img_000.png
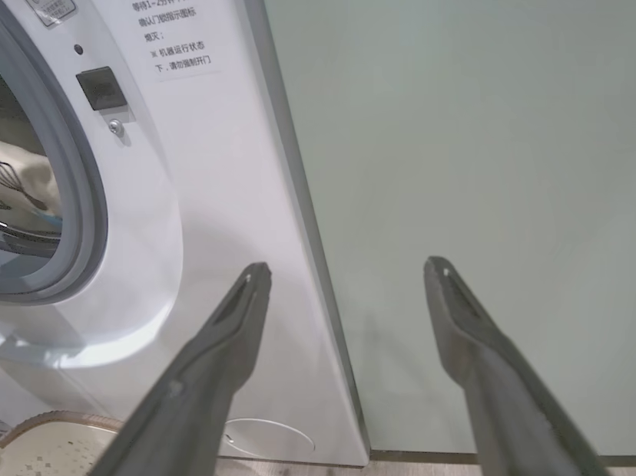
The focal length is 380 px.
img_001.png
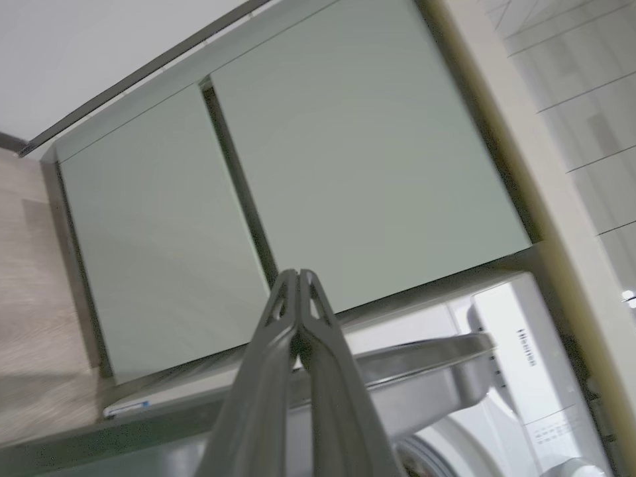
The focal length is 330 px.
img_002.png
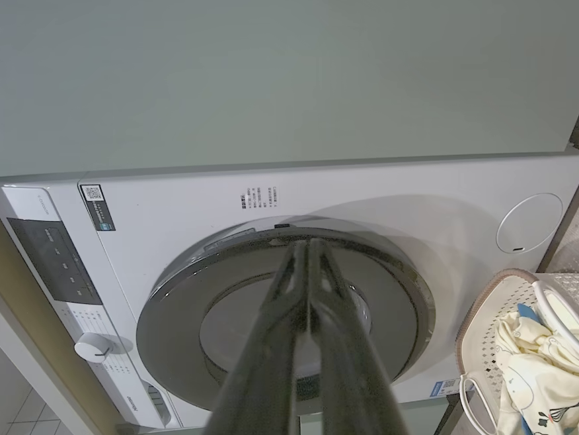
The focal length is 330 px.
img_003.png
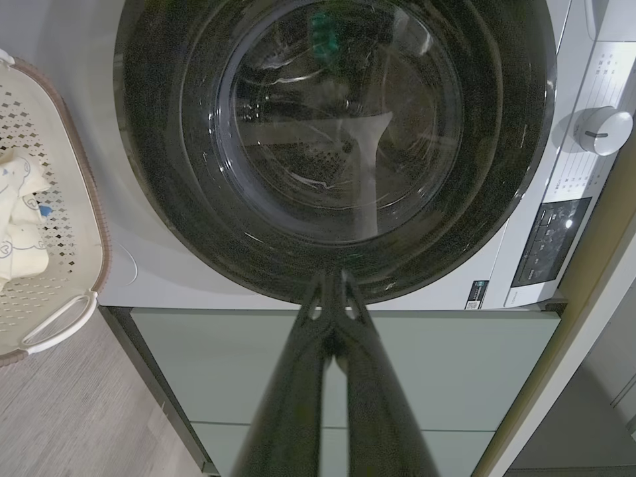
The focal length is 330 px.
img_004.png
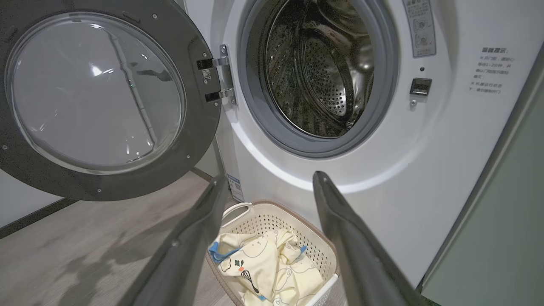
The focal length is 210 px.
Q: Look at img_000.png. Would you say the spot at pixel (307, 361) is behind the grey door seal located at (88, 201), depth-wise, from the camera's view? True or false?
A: true
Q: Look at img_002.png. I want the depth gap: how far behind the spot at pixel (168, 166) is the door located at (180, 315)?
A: approximately 10.7 centimeters
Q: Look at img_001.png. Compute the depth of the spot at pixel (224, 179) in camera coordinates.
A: approximately 55.2 centimeters
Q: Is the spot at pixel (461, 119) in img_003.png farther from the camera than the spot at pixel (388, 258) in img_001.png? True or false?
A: false
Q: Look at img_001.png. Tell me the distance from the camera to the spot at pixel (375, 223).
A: approximately 50.1 centimeters
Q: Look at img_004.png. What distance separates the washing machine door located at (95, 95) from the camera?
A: approximately 37.5 centimeters
